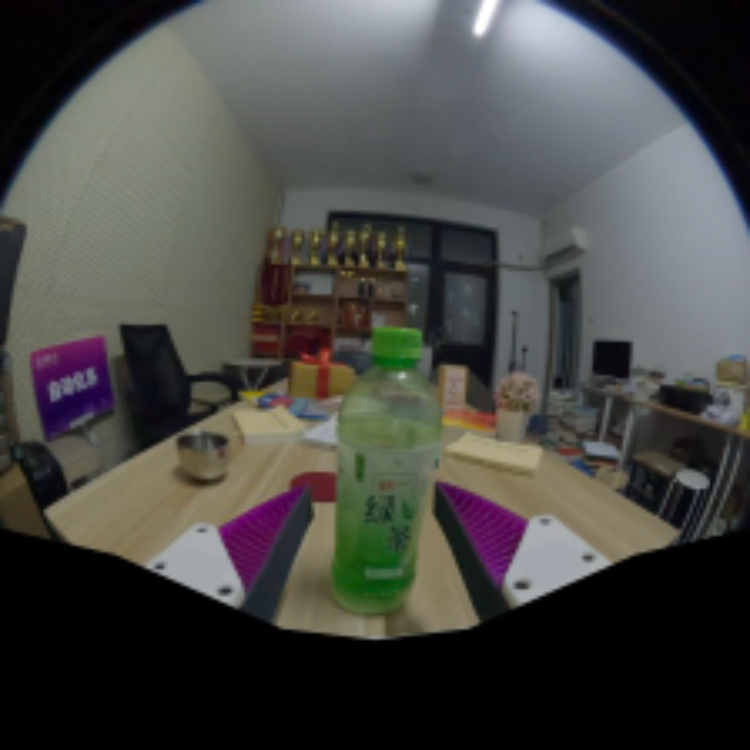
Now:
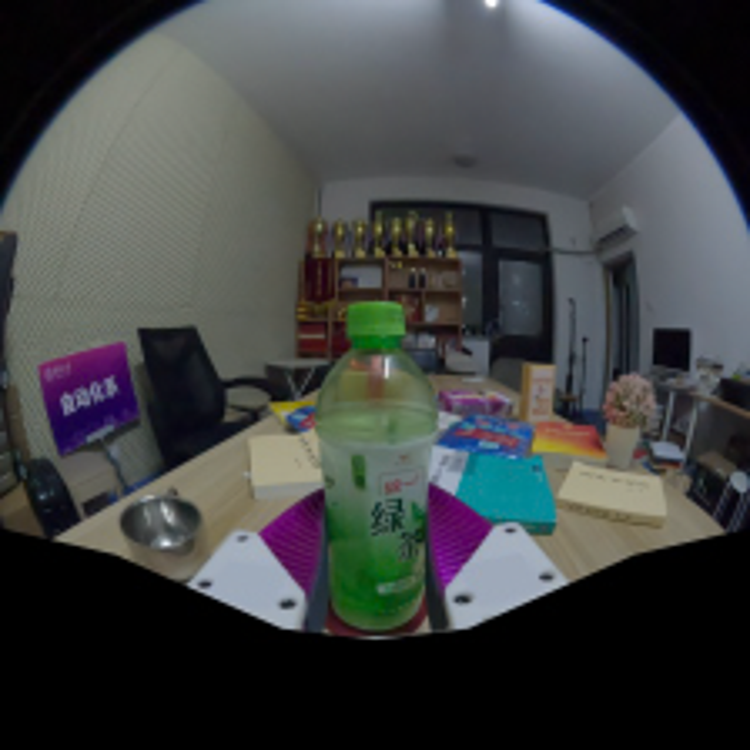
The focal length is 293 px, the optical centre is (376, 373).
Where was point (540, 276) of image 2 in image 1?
[486, 288]
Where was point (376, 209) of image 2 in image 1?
[333, 219]
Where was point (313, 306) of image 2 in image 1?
[268, 309]
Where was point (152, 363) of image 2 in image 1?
[131, 356]
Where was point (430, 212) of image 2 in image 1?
[383, 225]
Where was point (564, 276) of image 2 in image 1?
[508, 289]
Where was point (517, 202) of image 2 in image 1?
[469, 219]
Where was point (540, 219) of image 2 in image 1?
[490, 235]
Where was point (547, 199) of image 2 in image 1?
[499, 217]
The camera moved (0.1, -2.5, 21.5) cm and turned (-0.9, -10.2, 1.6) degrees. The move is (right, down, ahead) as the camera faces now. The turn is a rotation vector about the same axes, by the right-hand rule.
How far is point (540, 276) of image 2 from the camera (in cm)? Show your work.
In image 1: (486, 288)
Lens distortion: too large to triangulate
Depth by eye ≈ 302.2 cm
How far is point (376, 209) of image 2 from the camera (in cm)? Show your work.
In image 1: (333, 219)
Lens distortion: too large to triangulate
Depth by eye ≈ 320.0 cm
